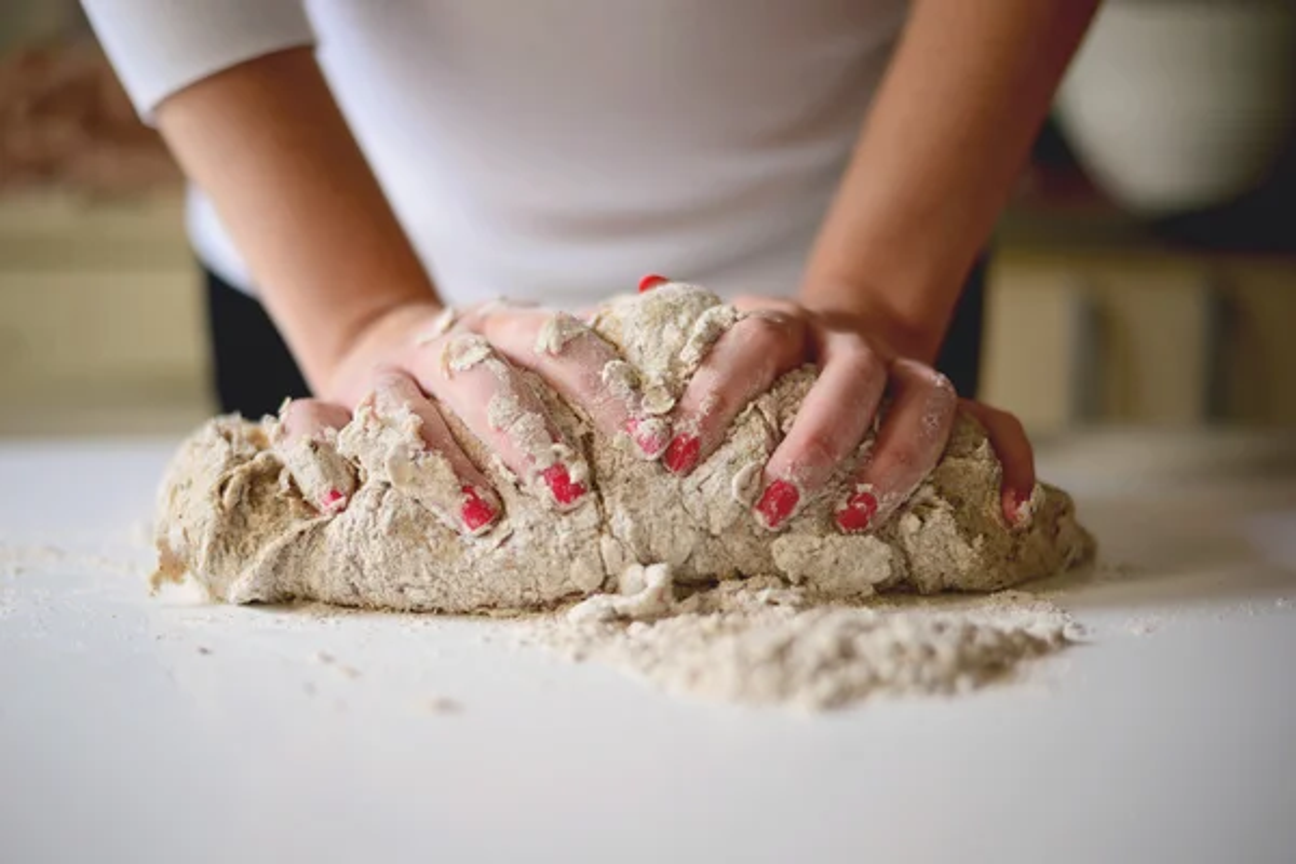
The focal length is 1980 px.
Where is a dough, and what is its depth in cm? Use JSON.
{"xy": [610, 523], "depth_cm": 80.3}
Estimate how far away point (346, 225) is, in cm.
89.8
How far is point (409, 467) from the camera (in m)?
0.794
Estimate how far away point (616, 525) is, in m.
0.801
